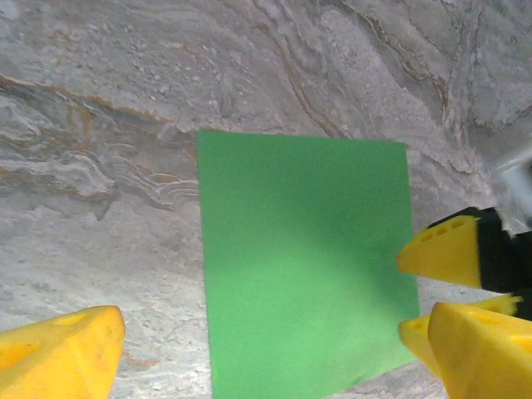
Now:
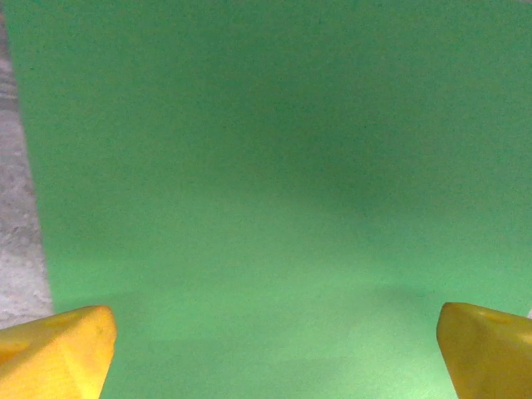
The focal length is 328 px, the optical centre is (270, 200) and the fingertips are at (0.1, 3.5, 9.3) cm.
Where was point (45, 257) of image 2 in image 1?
[204, 277]
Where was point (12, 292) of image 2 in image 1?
[186, 304]
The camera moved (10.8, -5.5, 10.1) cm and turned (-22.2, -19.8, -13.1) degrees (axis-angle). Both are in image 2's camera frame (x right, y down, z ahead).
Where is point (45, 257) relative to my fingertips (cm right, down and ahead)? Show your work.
Match in image 1: (204, 277)
Lens distortion: small
Without the rotation = (204, 277) rotated by (22.2, 19.8, 13.1) degrees = (318, 144)
Parallax in x = 318 - 45 = 273 px
Pixels from centre = 318 - 270 = 48 px
Depth = (focal length * move right - pixels from centre * move ahead) / parallax = (328 * 10.8 - 48 * 10.1) / 273 = (3542.4 - 484.8) / 273 = 3057.6 / 273 = 11.2 cm
Right of the camera = (x - centre x) * depth / focal length = (45 - 270) * 11.2 / 328 = -7.7 cm
Down from the camera = (y - centre y) * depth / focal length = (257 - 200) * 11.2 / 328 = 1.9 cm
Offset = (right, down, depth) - fingertips = (-7.7, 1.9, 11.2) - (0.1, 3.5, 9.3) = (-7.8, -1.6, 1.9) cm
Is that point where the fingertips would close? no
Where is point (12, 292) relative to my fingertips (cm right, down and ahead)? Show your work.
Match in image 1: (186, 304)
Lens distortion: small
Without the rotation = (186, 304) rotated by (22.2, 19.8, 13.1) degrees = (297, 165)
Parallax in x = 297 - 12 = 285 px
Pixels from centre = 297 - 270 = 27 px
Depth = (focal length * move right - pixels from centre * move ahead) / parallax = (328 * 10.8 - 27 * 10.1) / 285 = (3542.4 - 272.7) / 285 = 3269.7 / 285 = 11.5 cm
Right of the camera: about -9.2 cm
Down from the camera: about 3.3 cm
Offset = (right, down, depth) - fingertips = (-9.2, 3.3, 11.5) - (0.1, 3.5, 9.3) = (-9.3, -0.2, 2.2) cm
Is that point where the fingertips would close? no
